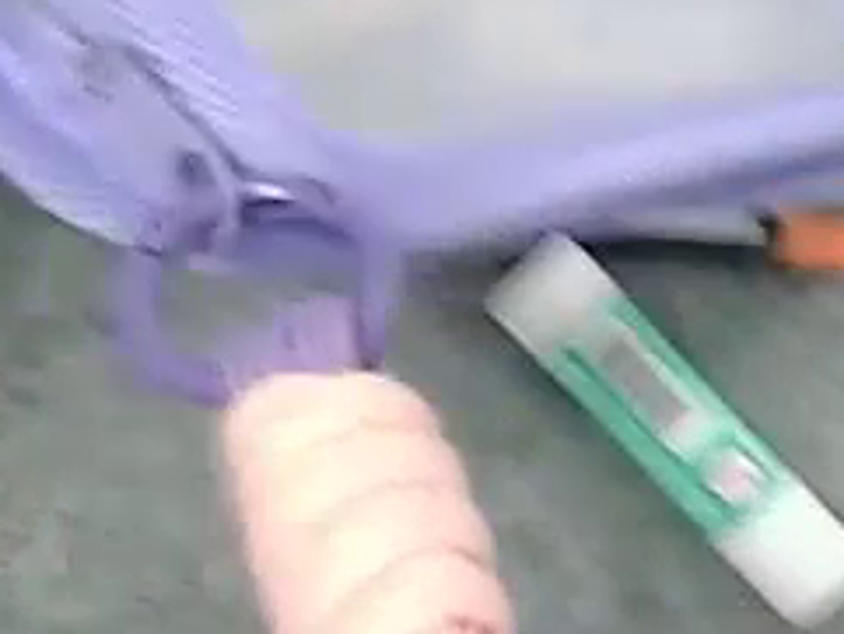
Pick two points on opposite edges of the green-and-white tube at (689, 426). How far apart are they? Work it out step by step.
Real size ≈ 1.8 cm
Edges: (645, 469), (718, 399)
Apparent size = sqrt((718 - 645)^2 + (469 - 399)^2) = 101 px
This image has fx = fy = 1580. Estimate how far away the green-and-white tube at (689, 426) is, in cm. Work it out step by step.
Distance = focal length * real size / apparent size = 1580 * 1.8 / 101 = 28.2 cm
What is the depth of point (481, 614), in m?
0.119
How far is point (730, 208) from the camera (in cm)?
30.4
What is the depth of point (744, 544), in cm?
28.1
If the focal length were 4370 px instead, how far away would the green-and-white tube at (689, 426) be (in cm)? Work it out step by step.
Distance = focal length * real size / apparent size = 4370 * 1.8 / 101 = 77.9 cm
